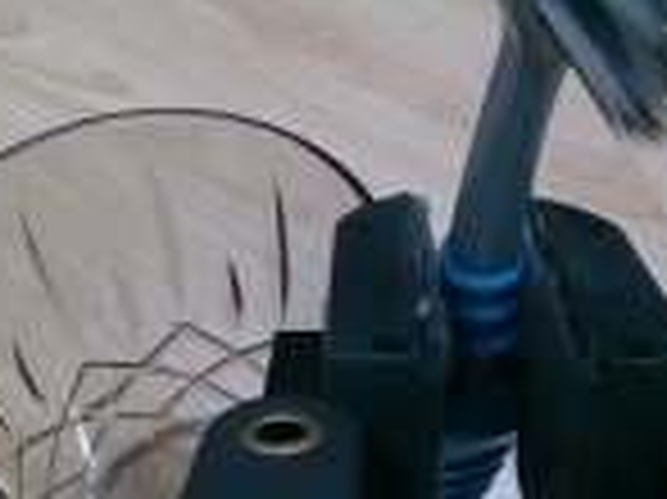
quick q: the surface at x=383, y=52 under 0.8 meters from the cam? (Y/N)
Y
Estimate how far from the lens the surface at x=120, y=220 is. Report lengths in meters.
approximately 0.181 meters
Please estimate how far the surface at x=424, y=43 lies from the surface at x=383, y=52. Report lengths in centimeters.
approximately 1.5 centimeters
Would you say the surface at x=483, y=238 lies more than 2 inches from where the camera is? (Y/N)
Y
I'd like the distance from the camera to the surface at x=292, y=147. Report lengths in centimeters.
approximately 16.7 centimeters
